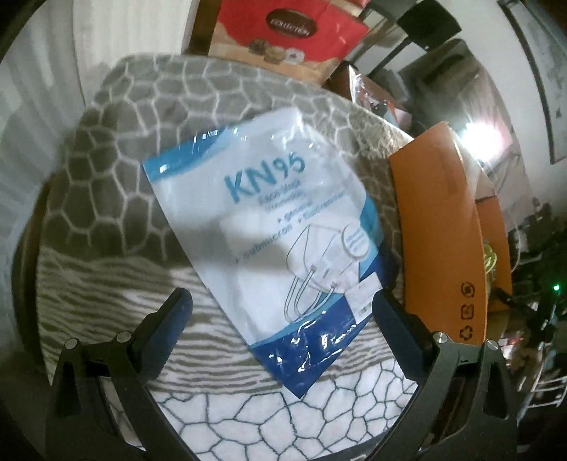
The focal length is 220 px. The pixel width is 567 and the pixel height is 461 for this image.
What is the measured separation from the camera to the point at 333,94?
0.240 metres

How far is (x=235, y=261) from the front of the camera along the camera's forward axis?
0.483ft

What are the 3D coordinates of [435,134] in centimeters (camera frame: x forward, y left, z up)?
(17.9, -16.9, 10.3)

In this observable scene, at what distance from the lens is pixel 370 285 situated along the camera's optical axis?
0.173 m

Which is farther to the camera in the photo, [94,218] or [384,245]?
[384,245]

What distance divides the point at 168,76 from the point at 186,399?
0.907ft

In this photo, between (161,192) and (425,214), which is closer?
(161,192)

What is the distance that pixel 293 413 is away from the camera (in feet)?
0.423

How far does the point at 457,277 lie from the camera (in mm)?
146

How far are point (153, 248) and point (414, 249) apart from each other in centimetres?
23.7

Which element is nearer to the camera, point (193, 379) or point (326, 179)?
point (193, 379)

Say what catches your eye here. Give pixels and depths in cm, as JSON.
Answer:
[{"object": "orange cardboard box", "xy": [442, 241], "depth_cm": 16.8}, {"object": "grey patterned blanket", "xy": [113, 177], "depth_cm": 12.3}]

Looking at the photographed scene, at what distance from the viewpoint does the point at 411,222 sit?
20.9 centimetres

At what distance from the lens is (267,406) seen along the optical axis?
0.409ft

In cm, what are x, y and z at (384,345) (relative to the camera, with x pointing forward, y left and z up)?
(17.8, -10.3, -11.6)

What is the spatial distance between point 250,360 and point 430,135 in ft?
0.906

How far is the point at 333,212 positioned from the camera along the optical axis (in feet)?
0.597

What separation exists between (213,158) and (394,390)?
292 millimetres
